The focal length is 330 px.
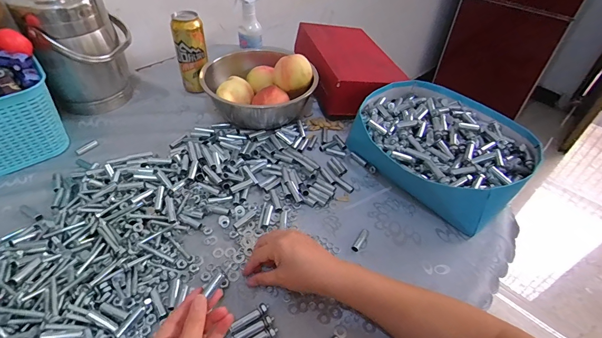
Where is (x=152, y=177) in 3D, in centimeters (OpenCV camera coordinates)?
(-24.0, 1.4, 53.6)

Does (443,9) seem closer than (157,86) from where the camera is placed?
No

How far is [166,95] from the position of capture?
2.524 ft

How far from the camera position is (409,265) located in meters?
0.485

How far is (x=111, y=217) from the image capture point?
487 millimetres

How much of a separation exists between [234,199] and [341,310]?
0.241 meters

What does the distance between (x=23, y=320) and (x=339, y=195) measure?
45.0 centimetres

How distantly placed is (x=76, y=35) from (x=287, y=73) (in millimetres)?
401

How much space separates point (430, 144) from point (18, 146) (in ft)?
2.287

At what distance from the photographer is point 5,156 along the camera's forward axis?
0.557 metres

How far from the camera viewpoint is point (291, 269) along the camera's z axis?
41.1 cm

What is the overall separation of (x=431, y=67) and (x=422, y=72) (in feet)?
0.226

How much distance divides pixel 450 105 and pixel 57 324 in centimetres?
70.7

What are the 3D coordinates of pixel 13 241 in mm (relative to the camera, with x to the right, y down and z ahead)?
(-403, 102, 465)

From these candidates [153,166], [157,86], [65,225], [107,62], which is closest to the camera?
[65,225]

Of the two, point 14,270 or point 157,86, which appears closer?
point 14,270

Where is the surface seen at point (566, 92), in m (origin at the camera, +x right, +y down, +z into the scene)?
(1.809, -0.519, 2.262)

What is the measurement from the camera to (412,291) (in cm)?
39.8

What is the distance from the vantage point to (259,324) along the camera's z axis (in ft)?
1.333

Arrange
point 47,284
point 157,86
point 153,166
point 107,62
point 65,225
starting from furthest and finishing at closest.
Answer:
point 157,86 > point 107,62 > point 153,166 > point 65,225 > point 47,284

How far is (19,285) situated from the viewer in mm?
398

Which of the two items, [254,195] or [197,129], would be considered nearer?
[254,195]

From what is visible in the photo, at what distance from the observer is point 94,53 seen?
2.176 feet
